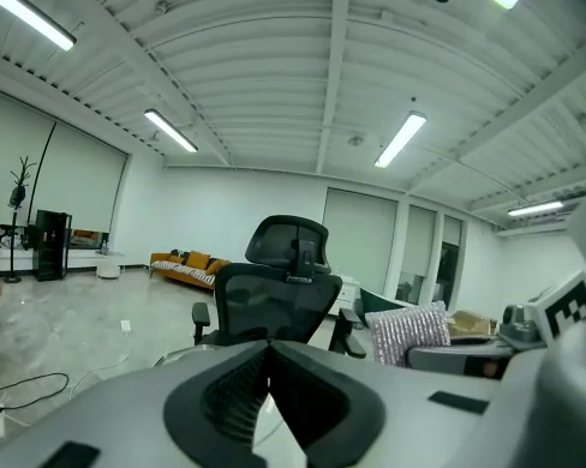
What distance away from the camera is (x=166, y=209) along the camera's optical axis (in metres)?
3.688

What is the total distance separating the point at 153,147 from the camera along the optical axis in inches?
127.98

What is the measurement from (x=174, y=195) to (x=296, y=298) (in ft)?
14.182

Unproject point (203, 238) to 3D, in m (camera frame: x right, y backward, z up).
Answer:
(-1.924, -3.615, -0.067)

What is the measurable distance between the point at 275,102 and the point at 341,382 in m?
2.680

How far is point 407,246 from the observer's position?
3.610 metres

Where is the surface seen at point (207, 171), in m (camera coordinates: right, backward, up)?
(-1.943, -3.826, 1.502)

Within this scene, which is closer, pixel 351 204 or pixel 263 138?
pixel 263 138

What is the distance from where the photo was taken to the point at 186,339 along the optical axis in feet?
4.762

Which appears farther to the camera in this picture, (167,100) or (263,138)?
(263,138)

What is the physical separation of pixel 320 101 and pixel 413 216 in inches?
121.33

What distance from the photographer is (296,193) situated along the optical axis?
12.252 ft

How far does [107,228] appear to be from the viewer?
262.2 centimetres

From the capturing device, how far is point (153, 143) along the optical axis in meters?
3.092

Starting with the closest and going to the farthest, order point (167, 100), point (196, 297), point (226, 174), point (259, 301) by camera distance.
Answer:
point (259, 301) < point (167, 100) < point (196, 297) < point (226, 174)

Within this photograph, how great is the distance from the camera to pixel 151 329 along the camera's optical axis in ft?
4.539

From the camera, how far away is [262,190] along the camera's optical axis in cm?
374.9

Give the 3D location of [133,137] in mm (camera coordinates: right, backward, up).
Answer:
(-3195, -2717, 2130)

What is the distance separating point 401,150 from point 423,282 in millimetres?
2801

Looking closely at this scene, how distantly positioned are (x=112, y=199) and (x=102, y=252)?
112.1cm

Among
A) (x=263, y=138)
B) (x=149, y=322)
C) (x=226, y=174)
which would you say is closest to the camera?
(x=149, y=322)

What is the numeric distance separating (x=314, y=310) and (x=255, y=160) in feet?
11.981

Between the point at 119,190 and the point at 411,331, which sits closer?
the point at 411,331
